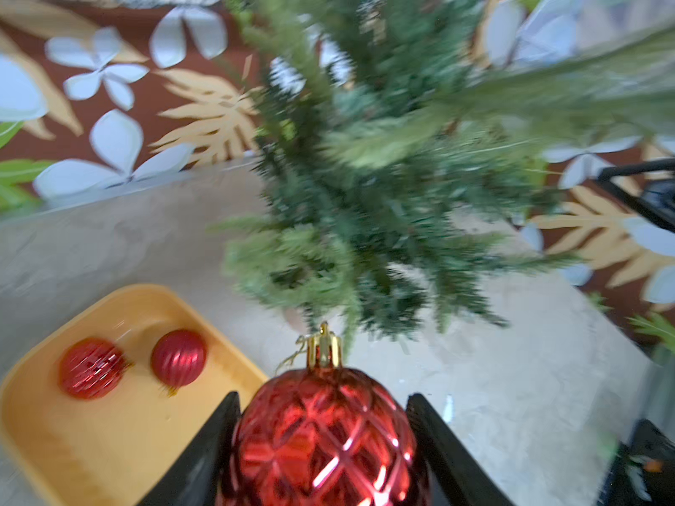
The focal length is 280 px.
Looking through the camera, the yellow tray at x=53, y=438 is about 0.261 m away.
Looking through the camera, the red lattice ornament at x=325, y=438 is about 0.064 m away.
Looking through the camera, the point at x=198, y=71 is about 0.420 m away.
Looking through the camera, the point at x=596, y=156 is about 0.577 m away.
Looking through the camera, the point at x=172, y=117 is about 0.445 m away.
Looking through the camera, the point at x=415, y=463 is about 0.068 m away.
